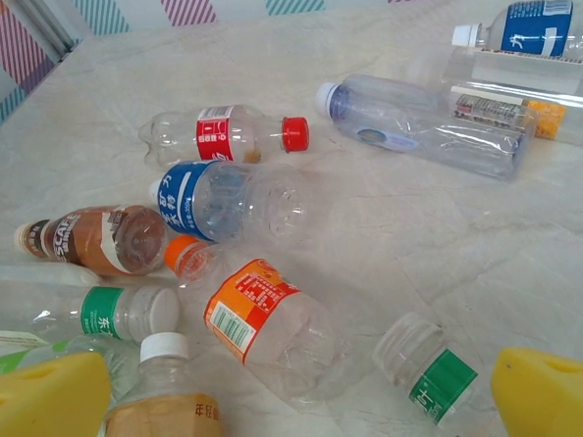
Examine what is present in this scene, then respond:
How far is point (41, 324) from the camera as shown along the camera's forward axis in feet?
0.915

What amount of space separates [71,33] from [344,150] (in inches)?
25.06

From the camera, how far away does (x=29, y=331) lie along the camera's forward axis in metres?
0.306

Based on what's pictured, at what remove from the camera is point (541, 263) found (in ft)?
0.844

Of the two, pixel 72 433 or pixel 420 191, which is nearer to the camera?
pixel 72 433

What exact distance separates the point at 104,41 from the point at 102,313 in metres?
0.569

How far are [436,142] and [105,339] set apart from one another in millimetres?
286

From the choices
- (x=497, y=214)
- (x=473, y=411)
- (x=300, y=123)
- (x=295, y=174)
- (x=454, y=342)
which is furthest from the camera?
(x=295, y=174)

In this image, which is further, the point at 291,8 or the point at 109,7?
the point at 109,7

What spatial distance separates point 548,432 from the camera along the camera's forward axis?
7.4 centimetres

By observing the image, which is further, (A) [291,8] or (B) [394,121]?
(A) [291,8]

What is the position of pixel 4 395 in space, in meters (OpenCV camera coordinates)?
(-0.052, 0.032, 0.069)

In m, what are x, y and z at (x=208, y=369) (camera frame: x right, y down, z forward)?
(-0.059, 0.108, 0.271)

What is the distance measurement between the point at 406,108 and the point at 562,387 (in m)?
0.280

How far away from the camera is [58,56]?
2.393ft

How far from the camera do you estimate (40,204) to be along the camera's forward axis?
0.434m

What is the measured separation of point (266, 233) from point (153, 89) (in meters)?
0.348

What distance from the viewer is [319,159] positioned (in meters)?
0.366

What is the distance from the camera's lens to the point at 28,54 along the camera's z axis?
2.262ft

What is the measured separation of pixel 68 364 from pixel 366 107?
0.987 ft

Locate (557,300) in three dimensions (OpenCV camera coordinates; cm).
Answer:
(16.9, 5.2, 24.1)

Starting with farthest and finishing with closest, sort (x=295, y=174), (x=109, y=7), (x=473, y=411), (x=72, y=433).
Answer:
(x=109, y=7), (x=295, y=174), (x=473, y=411), (x=72, y=433)

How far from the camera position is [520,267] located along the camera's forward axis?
258 mm
